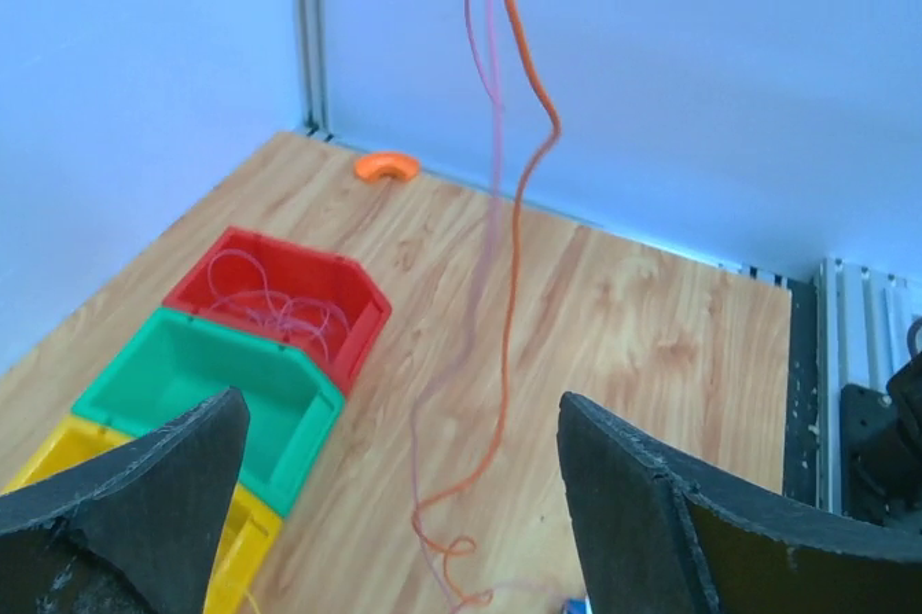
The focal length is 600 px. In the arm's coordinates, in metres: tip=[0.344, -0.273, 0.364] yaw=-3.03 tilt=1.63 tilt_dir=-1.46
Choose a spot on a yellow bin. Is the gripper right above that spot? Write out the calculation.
Yellow bin: pixel (80, 438)
Spot straight below the gripper: below the image
Error right in the image: about -0.242 m
Error up in the image: about 0.153 m
Image right, in the arm's axes = (cos(yaw), sin(yaw)) = (cos(-3.03), sin(-3.03)) = (-0.994, -0.111)
Image up, in the arm's axes = (-sin(yaw), cos(yaw)) = (0.111, -0.994)
Move = error right * image right + error up * image up = -0.242 * (-0.994, -0.111) + 0.153 * (0.111, -0.994) = (0.258, -0.125) m
Goal = tip + move = (0.344, -0.273) + (0.258, -0.125) = (0.602, -0.398) m
Length of the move = sqrt(0.258^2 + (-0.125)^2) = 0.287 m
Lined up (within 0.02 m)? 0.287 >= 0.02, so no
